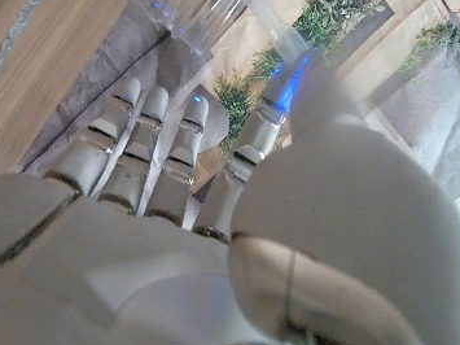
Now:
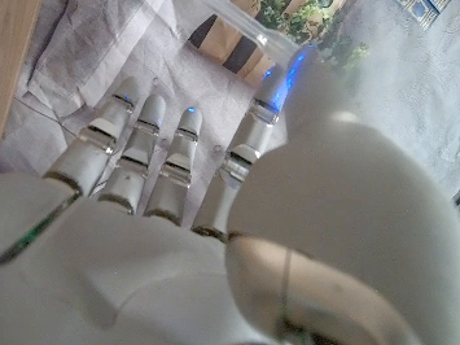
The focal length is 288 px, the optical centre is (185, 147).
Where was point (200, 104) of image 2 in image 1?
hidden
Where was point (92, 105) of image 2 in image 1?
hidden
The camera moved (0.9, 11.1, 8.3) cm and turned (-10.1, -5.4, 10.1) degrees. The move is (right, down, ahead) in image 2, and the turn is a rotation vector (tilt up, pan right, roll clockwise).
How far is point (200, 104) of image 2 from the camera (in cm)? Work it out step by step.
Match in image 1: hidden, so can't triangulate
Depth ≈ 51.6 cm
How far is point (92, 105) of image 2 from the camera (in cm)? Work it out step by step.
Match in image 1: hidden, so can't triangulate
Depth ≈ 50.2 cm
